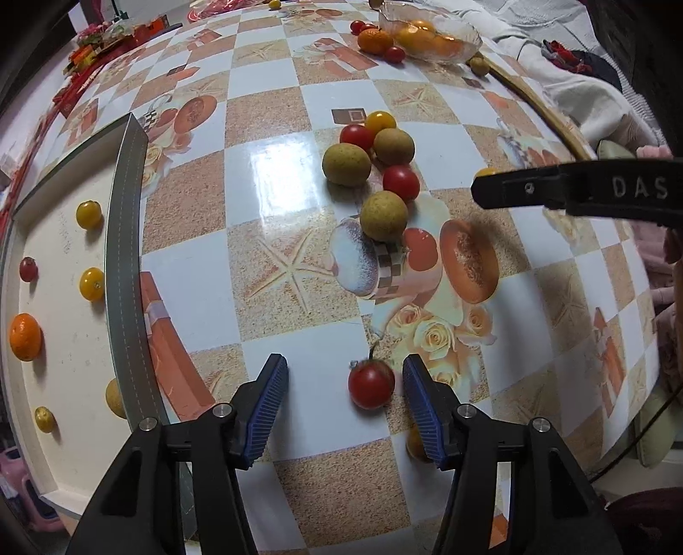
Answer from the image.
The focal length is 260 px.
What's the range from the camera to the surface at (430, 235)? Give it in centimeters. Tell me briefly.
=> Seen from the camera, the surface at (430, 235) lies at a depth of 14.7 centimeters.
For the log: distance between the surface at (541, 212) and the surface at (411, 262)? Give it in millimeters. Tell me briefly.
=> Measured in 3D, the distance from the surface at (541, 212) to the surface at (411, 262) is 131 millimeters.
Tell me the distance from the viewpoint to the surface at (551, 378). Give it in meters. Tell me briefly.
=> The camera sees the surface at (551, 378) at a depth of 0.133 meters.
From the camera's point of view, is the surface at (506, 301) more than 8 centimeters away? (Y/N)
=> Y.
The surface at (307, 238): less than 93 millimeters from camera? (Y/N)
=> N.
